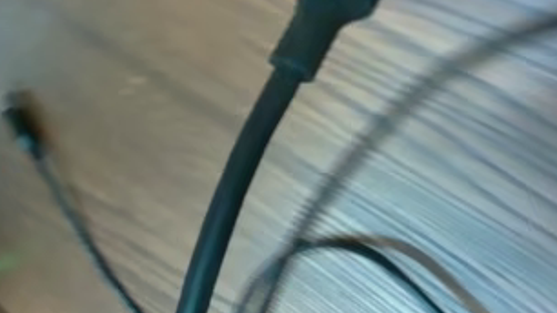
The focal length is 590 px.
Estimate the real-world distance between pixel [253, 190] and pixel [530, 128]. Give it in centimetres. 11.9
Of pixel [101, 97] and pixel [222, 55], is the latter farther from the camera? No
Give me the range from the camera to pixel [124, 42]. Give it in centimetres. 29.9
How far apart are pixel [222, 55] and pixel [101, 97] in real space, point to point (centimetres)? 8.9
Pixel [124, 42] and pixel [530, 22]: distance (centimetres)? 18.3
